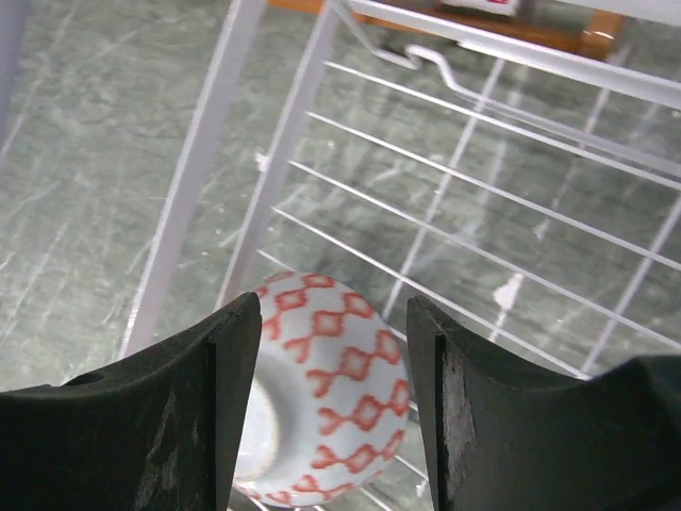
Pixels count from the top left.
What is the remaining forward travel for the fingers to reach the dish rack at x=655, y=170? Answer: About 2.7 inches
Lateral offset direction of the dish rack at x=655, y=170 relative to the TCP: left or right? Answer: Right
